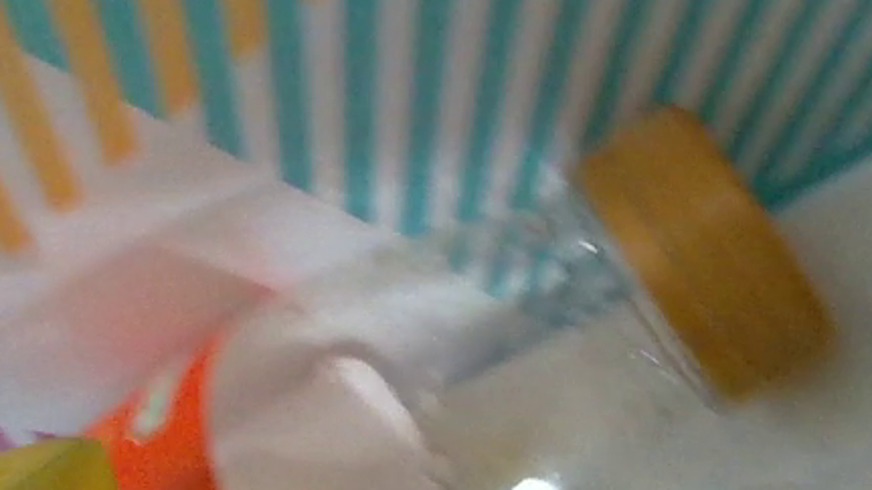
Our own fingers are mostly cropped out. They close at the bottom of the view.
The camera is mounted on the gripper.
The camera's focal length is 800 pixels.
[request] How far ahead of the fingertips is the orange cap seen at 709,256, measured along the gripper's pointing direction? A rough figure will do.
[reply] about 0.03m
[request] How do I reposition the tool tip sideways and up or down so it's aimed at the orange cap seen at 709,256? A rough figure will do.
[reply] 0.03m to the right, 0.01m up
